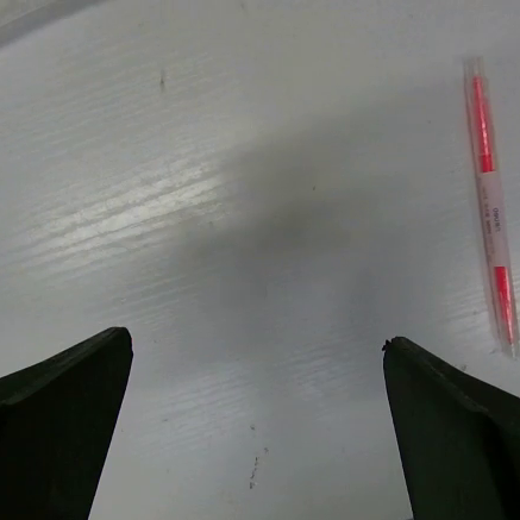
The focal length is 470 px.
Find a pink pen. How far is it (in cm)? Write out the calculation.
Location: (478, 101)
Endpoints: (473, 59), (510, 355)
Apparent size = sqrt((510 - 473)^2 + (355 - 59)^2) = 298 px
Actual size: about 15.4 cm
Distance from the camera = focal length * actual size / apparent size = 470 * 15.4 / 298 = 24.3 cm
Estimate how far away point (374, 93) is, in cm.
22.2
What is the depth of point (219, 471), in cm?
26.2
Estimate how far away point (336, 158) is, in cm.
22.7
